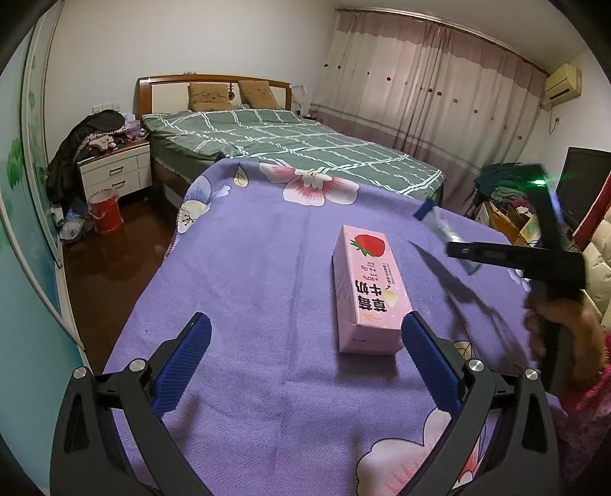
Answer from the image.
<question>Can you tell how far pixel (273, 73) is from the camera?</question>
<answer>224.3 centimeters</answer>
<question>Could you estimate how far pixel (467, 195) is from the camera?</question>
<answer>230.0 centimeters</answer>
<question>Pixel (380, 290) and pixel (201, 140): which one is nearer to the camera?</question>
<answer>pixel (380, 290)</answer>
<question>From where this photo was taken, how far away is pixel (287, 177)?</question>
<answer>37.5 centimeters</answer>
